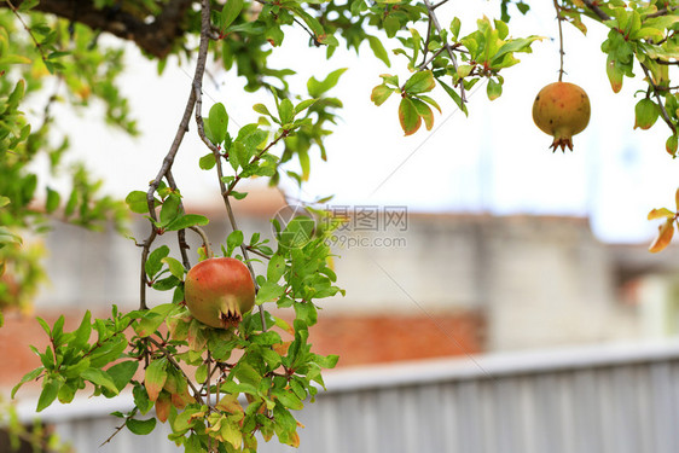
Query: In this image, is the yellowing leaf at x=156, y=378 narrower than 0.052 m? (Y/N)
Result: Y.
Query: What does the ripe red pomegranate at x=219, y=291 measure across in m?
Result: Around 0.075 m, I'd say.
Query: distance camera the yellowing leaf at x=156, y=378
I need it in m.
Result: 1.152 m or so.
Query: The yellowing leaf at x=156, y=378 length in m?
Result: My estimate is 0.046 m.
